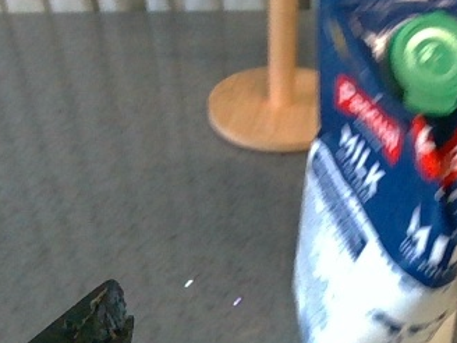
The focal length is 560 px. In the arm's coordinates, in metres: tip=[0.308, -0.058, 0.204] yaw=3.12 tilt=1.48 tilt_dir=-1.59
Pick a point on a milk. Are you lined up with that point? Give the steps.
Milk: pixel (390, 207)
Spot straight below the gripper: below the image
Gap right in the image ≈ 0.029 m
Gap up in the image ≈ 0.094 m
Image right, in the arm's axes = (cos(yaw), sin(yaw)) = (cos(3.12), sin(3.12)) = (-1.000, 0.022)
Image up, in the arm's axes = (-sin(yaw), cos(yaw)) = (-0.022, -1.000)
Move = gap right × image right + gap up × image up = 0.029 × (-1.000, 0.022) + 0.094 × (-0.022, -1.000) = (-0.031, -0.093) m
New position = tip + move = (0.308, -0.058) + (-0.031, -0.093) = (0.277, -0.151) m
Distance to move = √((-0.031)² + (-0.093)²) = 0.098 m
Lined up (within 0.02 m)? 0.098 ≥ 0.02, so no
